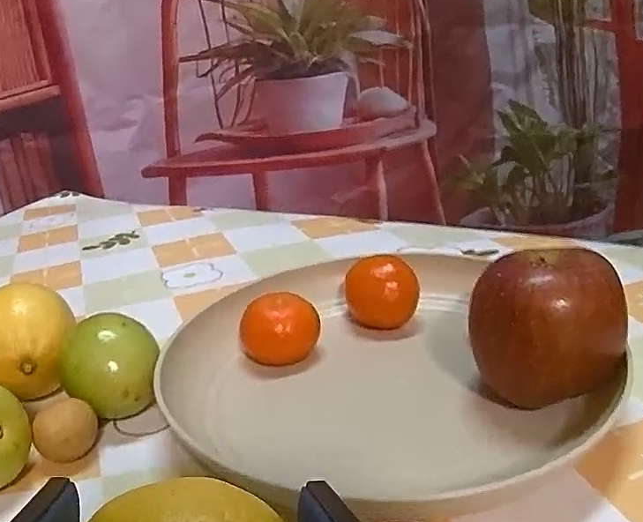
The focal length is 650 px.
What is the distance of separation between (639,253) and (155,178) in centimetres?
69.8

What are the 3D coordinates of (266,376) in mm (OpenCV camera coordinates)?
(-24, 51, 291)

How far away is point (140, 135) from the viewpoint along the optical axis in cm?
90.3

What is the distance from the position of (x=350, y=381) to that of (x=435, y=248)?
183mm

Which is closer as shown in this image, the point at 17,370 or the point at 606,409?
the point at 606,409

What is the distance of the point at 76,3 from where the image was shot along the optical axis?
31.95 inches

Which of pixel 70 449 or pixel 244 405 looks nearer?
pixel 70 449

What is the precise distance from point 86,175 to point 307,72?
1.160ft

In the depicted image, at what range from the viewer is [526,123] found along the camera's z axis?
1087 mm

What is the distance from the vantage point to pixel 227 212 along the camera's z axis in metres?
0.56

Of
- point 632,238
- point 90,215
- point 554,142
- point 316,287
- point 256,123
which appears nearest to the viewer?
point 316,287

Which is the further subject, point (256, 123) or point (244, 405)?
point (256, 123)

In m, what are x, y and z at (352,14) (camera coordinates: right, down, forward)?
(0.058, -0.368, 0.940)

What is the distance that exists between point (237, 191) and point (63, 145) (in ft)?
0.87

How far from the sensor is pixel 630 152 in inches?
45.78

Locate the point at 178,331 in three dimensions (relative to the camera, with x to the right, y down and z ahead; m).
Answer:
(-0.064, 0.032, 0.290)

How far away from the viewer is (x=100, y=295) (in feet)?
1.34

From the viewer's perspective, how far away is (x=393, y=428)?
249 mm

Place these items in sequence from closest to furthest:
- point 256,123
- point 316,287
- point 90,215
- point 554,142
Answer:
1. point 316,287
2. point 90,215
3. point 256,123
4. point 554,142

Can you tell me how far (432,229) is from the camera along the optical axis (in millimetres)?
484

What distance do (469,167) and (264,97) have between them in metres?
0.37

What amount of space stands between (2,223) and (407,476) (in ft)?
1.77

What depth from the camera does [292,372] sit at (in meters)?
0.29
